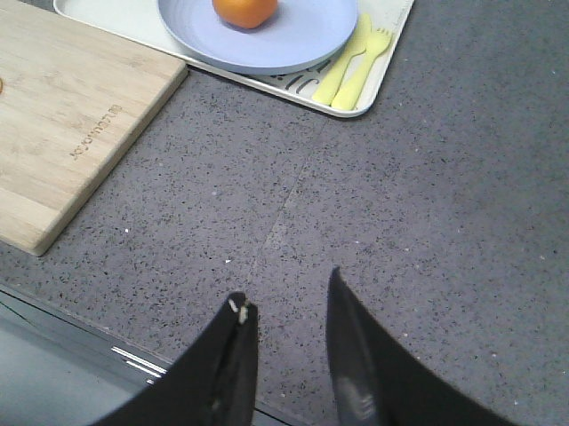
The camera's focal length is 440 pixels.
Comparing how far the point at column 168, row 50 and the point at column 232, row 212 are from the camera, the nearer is the point at column 232, row 212.
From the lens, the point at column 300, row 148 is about 42.6 centimetres away.
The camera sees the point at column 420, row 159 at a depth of 43.1 centimetres.
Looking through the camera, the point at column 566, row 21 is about 57.2 centimetres away.
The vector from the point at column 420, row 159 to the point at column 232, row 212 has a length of 19.3 centimetres.
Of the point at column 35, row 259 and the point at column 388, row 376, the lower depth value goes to the point at column 388, row 376.
